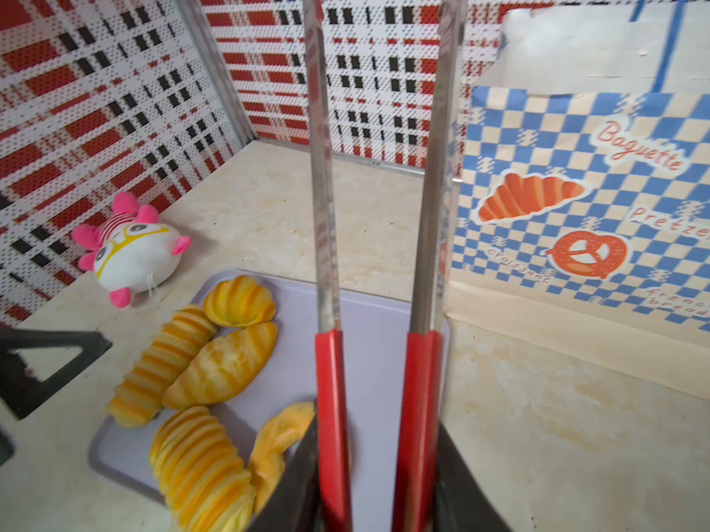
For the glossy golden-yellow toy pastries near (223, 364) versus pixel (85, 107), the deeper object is pixel (85, 107).
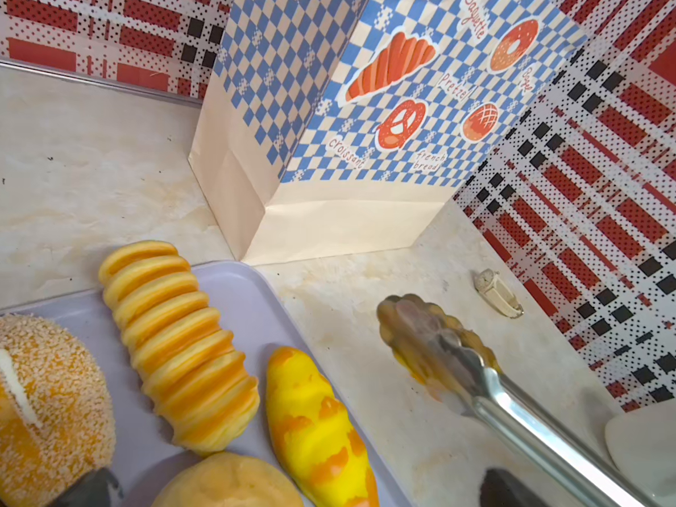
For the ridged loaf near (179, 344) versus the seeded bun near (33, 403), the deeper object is the ridged loaf.
